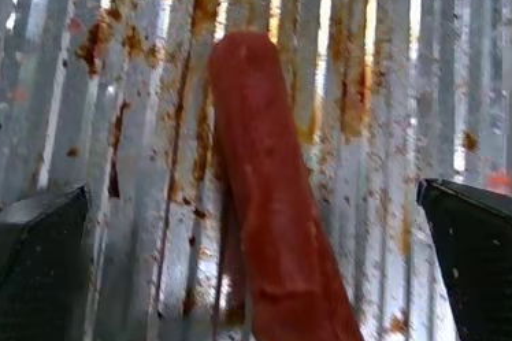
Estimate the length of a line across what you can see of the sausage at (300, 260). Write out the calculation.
Physical size ≈ 2.0 cm
Edge pixels: (248, 277), (331, 251)
Size in the image = √((331 - 248)² + (277 - 251)²) = 87 px
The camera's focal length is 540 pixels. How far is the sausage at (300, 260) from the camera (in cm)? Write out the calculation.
Distance from the camera = focal length · physical size / size in the image = 540 · 2.0 / 87 = 12.4 cm
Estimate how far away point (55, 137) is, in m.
0.122
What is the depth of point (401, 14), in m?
0.152
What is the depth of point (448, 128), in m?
0.149
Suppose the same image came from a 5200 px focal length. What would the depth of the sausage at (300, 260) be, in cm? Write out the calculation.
Distance from the camera = focal length · physical size / size in the image = 5200 · 2.0 / 87 = 119.5 cm
